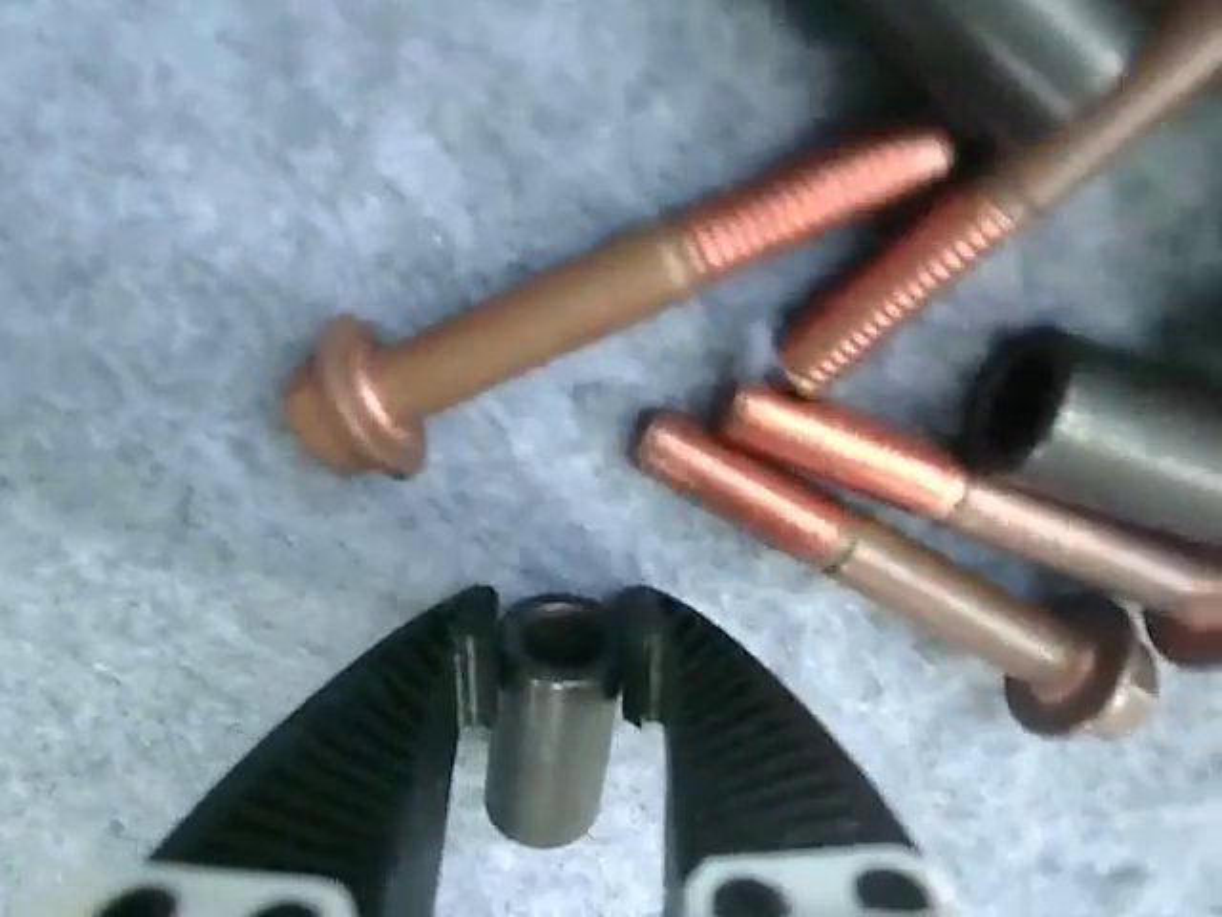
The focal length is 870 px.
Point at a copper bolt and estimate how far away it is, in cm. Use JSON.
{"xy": [1079, 669], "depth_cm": 12.3}
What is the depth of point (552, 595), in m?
0.128
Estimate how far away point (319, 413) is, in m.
0.104
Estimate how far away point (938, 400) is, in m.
0.117
